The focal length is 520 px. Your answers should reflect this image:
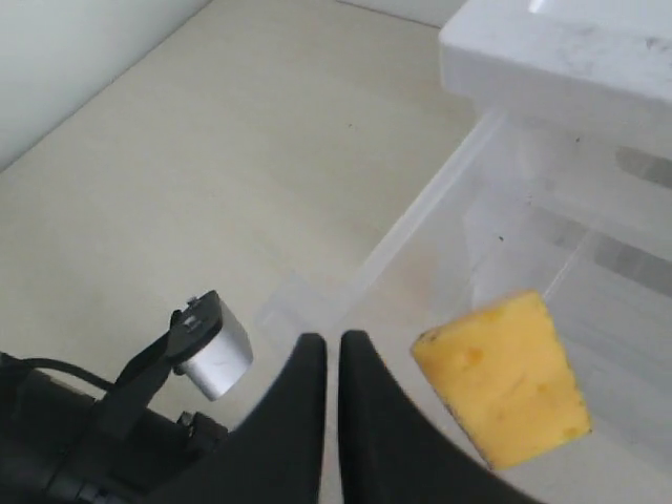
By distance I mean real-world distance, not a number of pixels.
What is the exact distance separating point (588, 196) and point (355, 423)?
5.77 inches

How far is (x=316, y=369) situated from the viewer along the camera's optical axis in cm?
9.6

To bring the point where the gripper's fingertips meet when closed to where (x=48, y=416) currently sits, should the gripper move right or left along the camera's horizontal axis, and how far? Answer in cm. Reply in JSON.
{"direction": "left", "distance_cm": 10.8}

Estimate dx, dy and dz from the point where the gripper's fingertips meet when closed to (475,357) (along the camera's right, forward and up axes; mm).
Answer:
(36, 12, -1)

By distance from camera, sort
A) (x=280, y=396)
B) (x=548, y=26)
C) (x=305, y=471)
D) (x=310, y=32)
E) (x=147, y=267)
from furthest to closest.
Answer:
(x=310, y=32) > (x=147, y=267) > (x=548, y=26) > (x=280, y=396) > (x=305, y=471)

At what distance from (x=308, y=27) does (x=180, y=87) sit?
0.556 ft

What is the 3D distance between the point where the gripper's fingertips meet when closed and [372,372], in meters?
0.03

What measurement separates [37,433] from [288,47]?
508mm

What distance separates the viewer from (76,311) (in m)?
0.46

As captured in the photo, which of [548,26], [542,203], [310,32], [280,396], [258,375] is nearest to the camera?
[280,396]

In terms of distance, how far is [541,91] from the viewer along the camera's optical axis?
5.58 inches

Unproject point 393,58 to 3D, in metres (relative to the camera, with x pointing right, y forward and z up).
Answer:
(0.061, 0.537, 0.177)

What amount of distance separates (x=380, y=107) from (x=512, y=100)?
35.8 cm

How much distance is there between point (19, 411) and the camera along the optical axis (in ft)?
0.64

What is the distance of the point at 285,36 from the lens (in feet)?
2.05

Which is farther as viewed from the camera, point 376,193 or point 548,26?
point 376,193

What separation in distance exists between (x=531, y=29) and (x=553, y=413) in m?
0.10

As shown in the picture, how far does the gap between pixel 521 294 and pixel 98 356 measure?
0.39 metres

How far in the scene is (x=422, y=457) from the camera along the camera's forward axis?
0.07m

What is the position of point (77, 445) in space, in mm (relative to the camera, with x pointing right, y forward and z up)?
(-97, 197, -81)

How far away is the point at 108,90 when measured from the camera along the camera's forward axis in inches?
26.40

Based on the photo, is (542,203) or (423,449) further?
(542,203)

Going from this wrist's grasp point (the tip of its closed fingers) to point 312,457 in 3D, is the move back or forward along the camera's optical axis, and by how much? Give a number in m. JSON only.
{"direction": "back", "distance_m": 0.051}

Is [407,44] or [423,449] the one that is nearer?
[423,449]

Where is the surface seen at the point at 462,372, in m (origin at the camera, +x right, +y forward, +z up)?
(0.033, 0.134, -0.037)

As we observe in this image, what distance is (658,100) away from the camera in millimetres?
121

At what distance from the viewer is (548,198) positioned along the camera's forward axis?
0.673 feet
